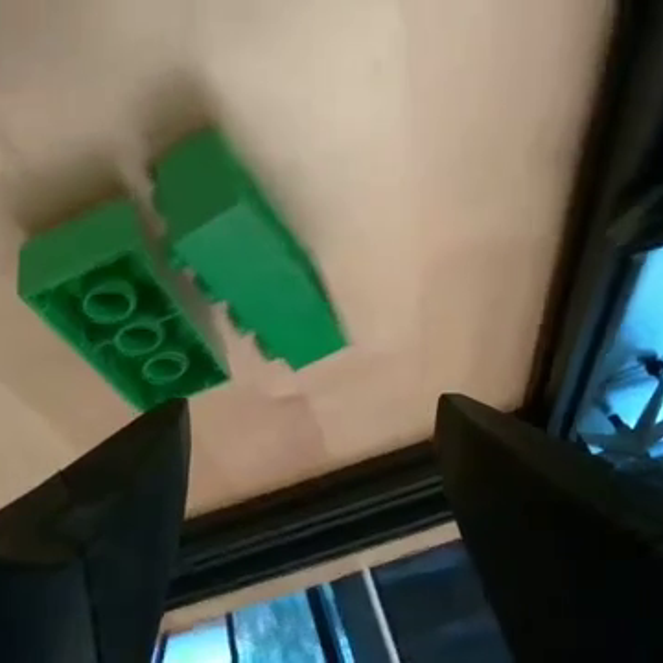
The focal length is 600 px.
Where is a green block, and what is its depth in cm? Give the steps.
Location: (102, 291)
Opposite edges: (76, 347), (175, 275)
Apparent size = sqrt((175 - 76)^2 + (347 - 275)^2) = 122 px
Physical size ≈ 3.4 cm
Distance from the camera = focal length * physical size / apparent size = 600 * 3.4 / 122 = 16.7 cm
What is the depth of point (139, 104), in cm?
14.1
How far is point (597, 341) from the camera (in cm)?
24.9
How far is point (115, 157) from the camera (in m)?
0.149
